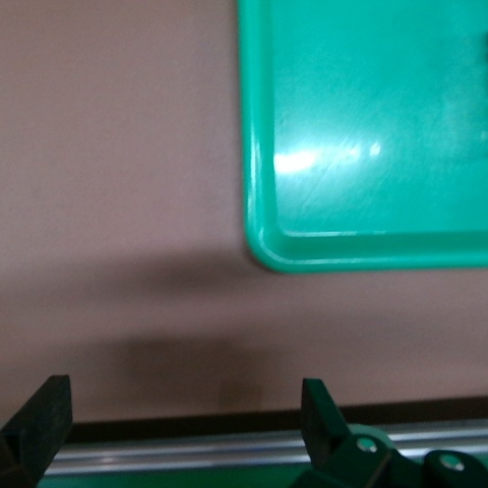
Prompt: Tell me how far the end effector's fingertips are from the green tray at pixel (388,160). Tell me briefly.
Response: The green tray at pixel (388,160) lies roughly 18.8 cm from the fingertips.

